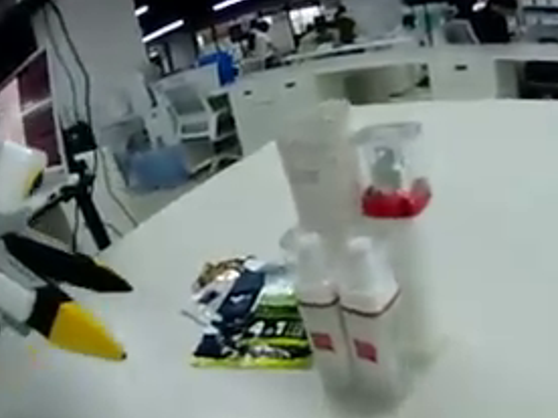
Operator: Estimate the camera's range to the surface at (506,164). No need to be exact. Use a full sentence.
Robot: Along the camera's viewing axis, the surface at (506,164) is 57 centimeters out.
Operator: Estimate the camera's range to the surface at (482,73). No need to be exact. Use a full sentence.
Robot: Along the camera's viewing axis, the surface at (482,73) is 208 centimeters out.
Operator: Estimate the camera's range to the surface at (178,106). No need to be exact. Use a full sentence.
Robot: Along the camera's viewing axis, the surface at (178,106) is 374 centimeters out.
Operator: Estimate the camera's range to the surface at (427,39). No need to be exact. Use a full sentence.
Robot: Along the camera's viewing axis, the surface at (427,39) is 458 centimeters out.
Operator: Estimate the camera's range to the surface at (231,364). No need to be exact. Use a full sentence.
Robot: Along the camera's viewing axis, the surface at (231,364) is 34 centimeters out.
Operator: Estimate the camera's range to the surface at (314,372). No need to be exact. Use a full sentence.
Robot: Along the camera's viewing axis, the surface at (314,372) is 30 centimeters out.
